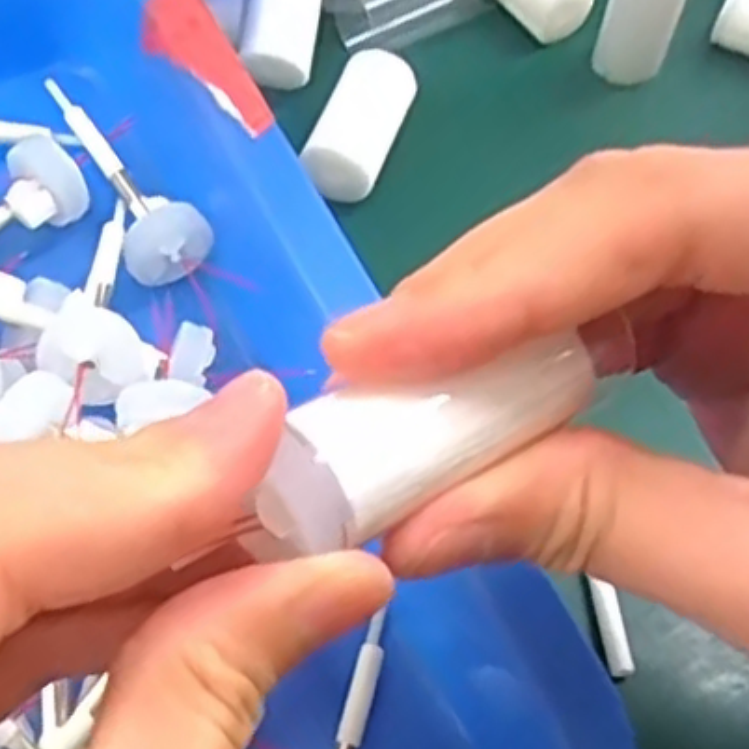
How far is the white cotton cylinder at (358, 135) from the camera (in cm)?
30.1
